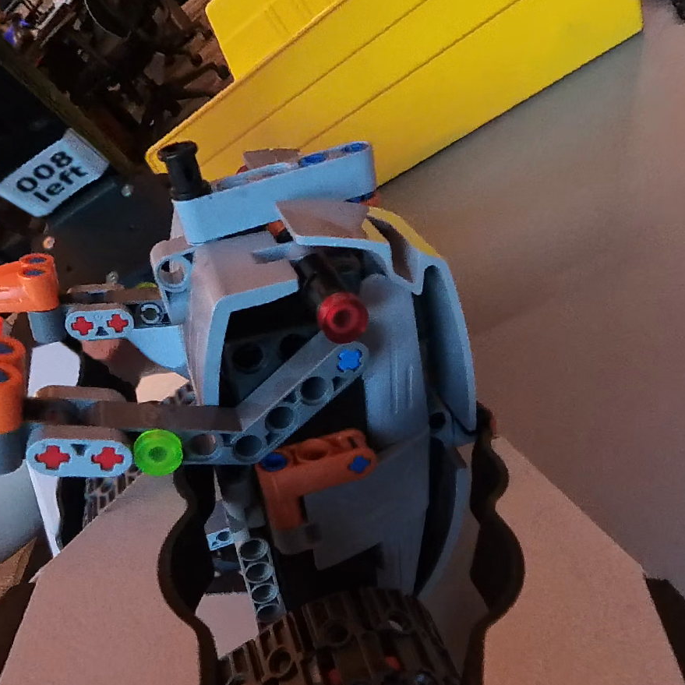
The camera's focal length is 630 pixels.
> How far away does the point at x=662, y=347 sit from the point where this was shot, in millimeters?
about 234 millimeters
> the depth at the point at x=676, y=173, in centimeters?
about 29.0 centimeters
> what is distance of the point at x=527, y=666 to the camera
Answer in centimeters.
about 7.0 centimeters
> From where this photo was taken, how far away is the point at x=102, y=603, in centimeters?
about 8.1 centimeters
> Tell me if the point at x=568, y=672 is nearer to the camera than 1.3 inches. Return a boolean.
false
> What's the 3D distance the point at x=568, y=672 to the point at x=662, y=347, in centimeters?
about 19.2 centimeters
